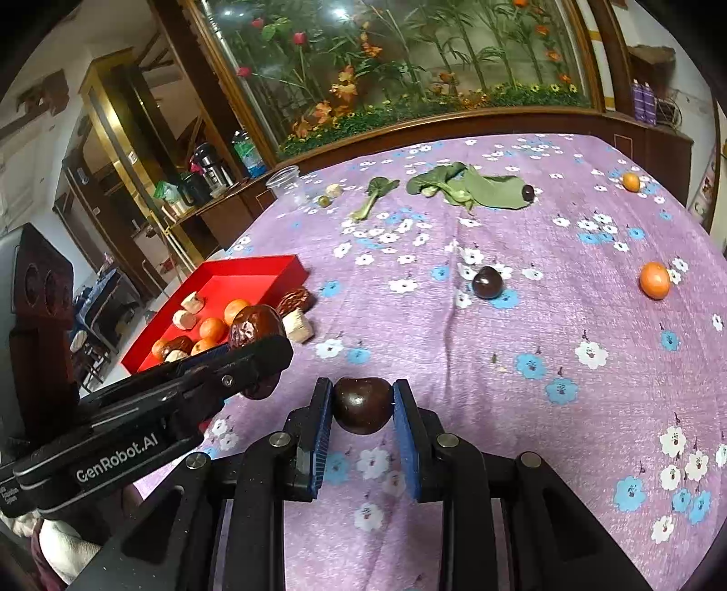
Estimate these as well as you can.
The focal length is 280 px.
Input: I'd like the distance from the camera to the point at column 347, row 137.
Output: about 1.22 meters
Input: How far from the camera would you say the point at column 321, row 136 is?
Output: about 1.25 meters
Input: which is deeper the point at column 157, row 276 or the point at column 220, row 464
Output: the point at column 157, row 276
